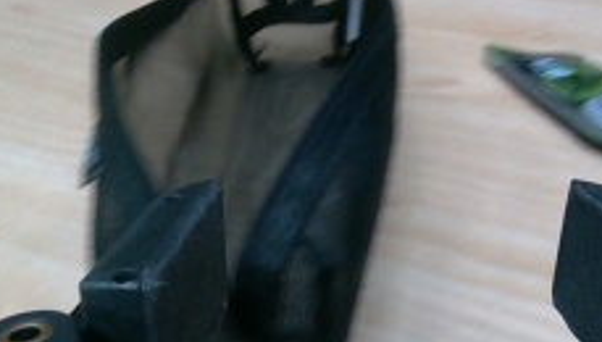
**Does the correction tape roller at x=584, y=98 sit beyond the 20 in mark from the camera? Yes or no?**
No.

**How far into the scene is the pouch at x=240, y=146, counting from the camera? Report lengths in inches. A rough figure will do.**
11 in from the camera.

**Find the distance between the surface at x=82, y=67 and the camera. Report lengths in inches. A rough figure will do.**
Depth: 13 in.

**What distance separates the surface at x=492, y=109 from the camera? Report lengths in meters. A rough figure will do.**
The surface at x=492, y=109 sits about 0.28 m away.

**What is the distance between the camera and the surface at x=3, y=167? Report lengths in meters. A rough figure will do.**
I'd say 0.28 m.

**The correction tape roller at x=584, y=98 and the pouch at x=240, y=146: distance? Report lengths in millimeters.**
Looks like 161 mm.

